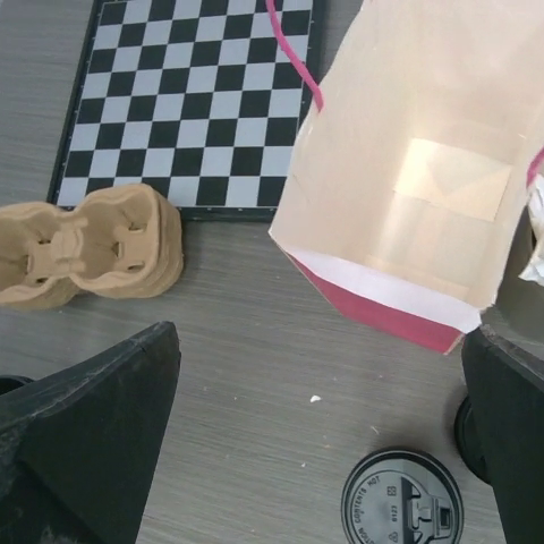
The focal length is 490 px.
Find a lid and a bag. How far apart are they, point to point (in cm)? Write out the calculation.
Lid: at (400, 493), depth ~ 35.3 cm
Bag: at (453, 73), depth ~ 39.9 cm
Gap in the image plane ~ 32.8 cm
Depth gap = 39.9 - 35.3 = 4.6 cm
Total distance = sqrt(gap in the image plane**2 + depth gap**2) = sqrt(32.8**2 + 4.6**2) = 33.1 cm
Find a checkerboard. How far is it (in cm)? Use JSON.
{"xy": [193, 99], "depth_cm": 57.4}
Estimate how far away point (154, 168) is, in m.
0.561
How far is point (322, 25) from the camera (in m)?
0.570
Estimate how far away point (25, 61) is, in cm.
66.7
